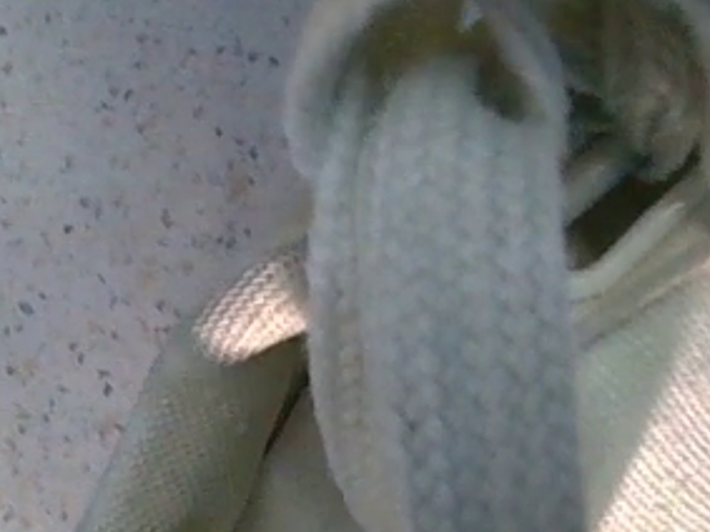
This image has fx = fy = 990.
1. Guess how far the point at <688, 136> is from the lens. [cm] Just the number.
8.9
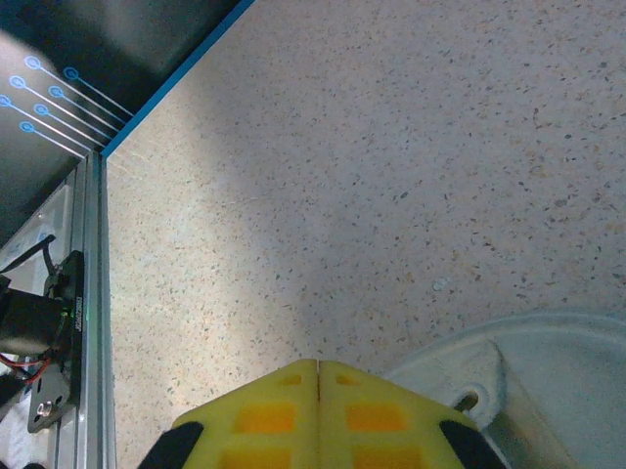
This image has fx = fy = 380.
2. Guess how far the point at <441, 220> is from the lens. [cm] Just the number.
22.2
